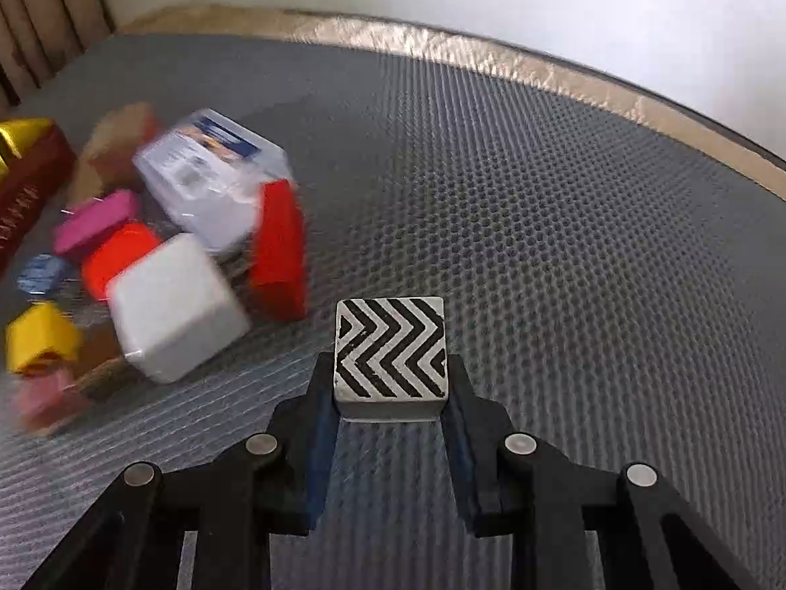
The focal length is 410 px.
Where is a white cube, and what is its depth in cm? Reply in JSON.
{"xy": [178, 309], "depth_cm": 15.2}
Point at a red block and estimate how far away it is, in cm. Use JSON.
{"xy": [277, 262], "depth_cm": 16.6}
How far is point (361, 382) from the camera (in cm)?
10.3
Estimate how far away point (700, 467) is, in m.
0.133
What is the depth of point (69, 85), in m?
0.432
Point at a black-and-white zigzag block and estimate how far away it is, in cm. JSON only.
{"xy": [389, 349], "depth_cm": 10.8}
